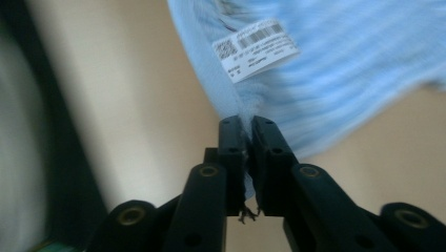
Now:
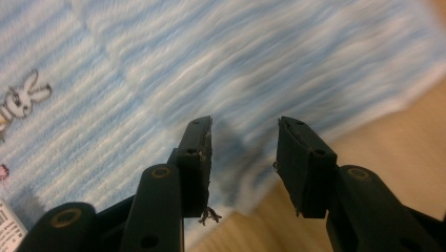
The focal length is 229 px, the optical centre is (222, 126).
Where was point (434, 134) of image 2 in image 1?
[416, 127]
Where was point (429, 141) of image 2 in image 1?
[413, 130]
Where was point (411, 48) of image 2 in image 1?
[416, 81]
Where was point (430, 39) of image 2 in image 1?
[426, 79]
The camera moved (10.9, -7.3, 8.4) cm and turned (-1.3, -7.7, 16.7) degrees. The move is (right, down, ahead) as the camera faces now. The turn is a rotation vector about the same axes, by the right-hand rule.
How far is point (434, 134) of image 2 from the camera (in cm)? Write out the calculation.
In image 1: (416, 127)
Lens distortion: small
Without the rotation = (416, 127) rotated by (1.3, 7.7, -16.7) degrees = (466, 53)
Shift in y = 53 - 134 = -81 px
Pixels from centre = 53 - 126 = -73 px
Depth = (focal length * move down - pixels from centre * move ahead) / shift = (229 * (-7.3) - (-73) * 8.4) / (-81) = (-1671.7 - (-613.2)) / (-81) = -1058.5 / (-81) = 13.1 cm
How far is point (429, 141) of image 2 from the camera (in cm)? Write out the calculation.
In image 1: (413, 130)
Lens distortion: small
Without the rotation = (413, 130) rotated by (1.3, 7.7, -16.7) degrees = (463, 57)
Shift in y = 57 - 141 = -84 px
Pixels from centre = 57 - 126 = -69 px
Depth = (focal length * move down - pixels from centre * move ahead) / shift = (229 * (-7.3) - (-69) * 8.4) / (-84) = (-1671.7 - (-579.6)) / (-84) = -1092.1 / (-84) = 13.0 cm
